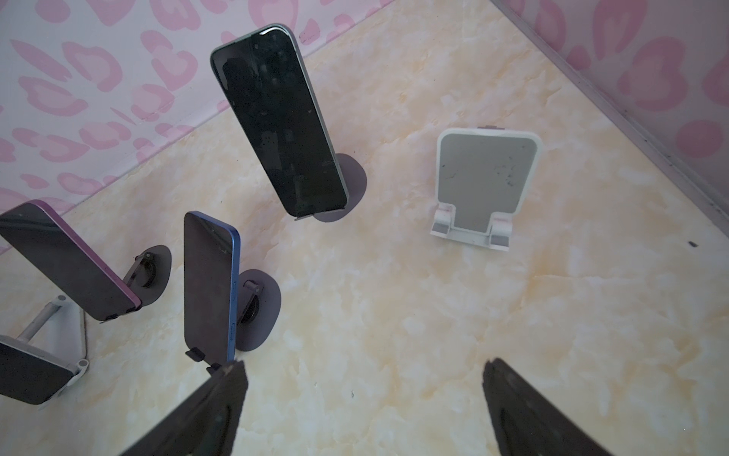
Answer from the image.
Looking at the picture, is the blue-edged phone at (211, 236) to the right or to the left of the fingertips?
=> Left.
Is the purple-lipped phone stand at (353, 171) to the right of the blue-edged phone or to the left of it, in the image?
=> Right.
